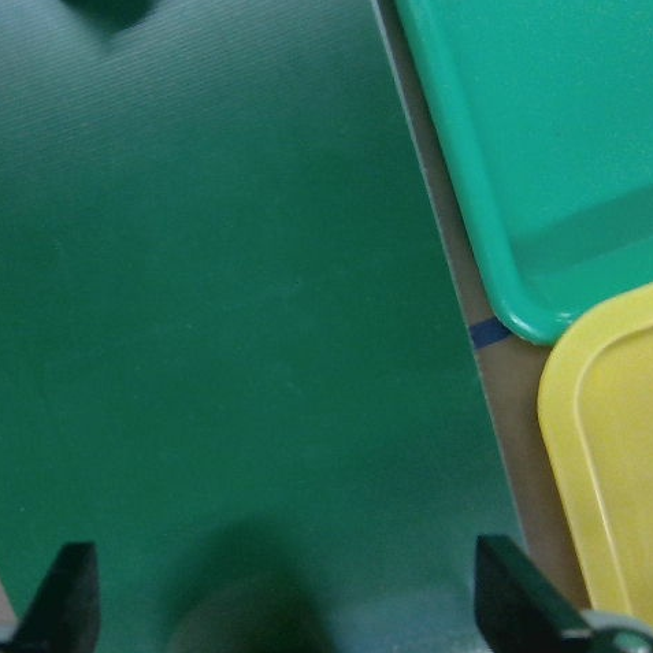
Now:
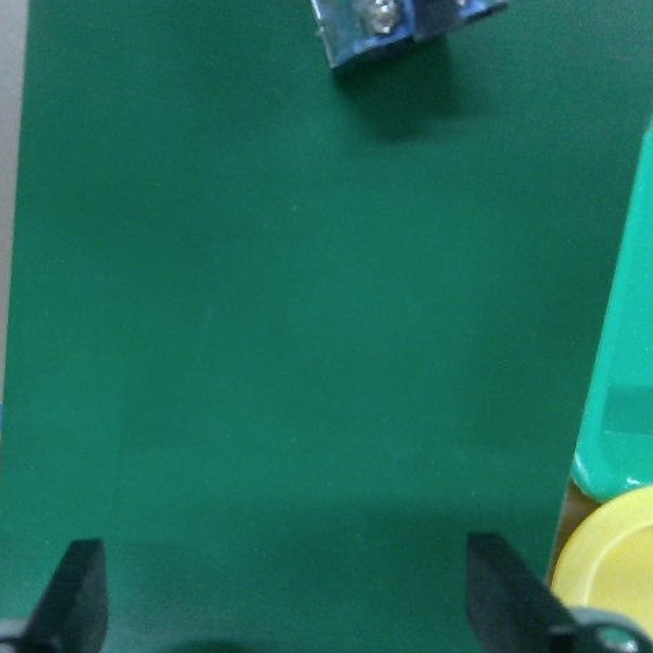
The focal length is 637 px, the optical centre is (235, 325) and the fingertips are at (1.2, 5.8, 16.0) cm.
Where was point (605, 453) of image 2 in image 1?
[534, 300]
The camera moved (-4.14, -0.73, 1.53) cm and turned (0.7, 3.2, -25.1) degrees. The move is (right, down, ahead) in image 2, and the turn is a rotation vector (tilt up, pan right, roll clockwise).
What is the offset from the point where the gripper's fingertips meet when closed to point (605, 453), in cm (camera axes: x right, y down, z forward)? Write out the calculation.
Match in image 1: (534, 300)
Lens distortion: small
With the camera's turn undone = (534, 300) rotated by (-0.7, -3.2, 25.1) degrees = (474, 427)
Parallax in x = 474 - 605 = -131 px
Pixels from centre = 474 - 235 = 239 px
Depth = (focal length × move right - pixels from centre × move ahead) / parallax = (637 × (-4.14) - 239 × 1.53) / (-131) = (-2637.18 - 365.67) / (-131) = -3002.85 / (-131) = 22.9 cm
Right of the camera = (x - centre x) × depth / focal length = (605 - 235) × 22.9 / 637 = 13.3 cm
Down from the camera = (y - centre y) × depth / focal length = (453 - 325) × 22.9 / 637 = 4.6 cm
Offset = (right, down, depth) - fingertips = (13.3, 4.6, 22.9) - (1.2, 5.8, 16.0) = (12.1, -1.2, 6.9) cm
Between the fingers? no
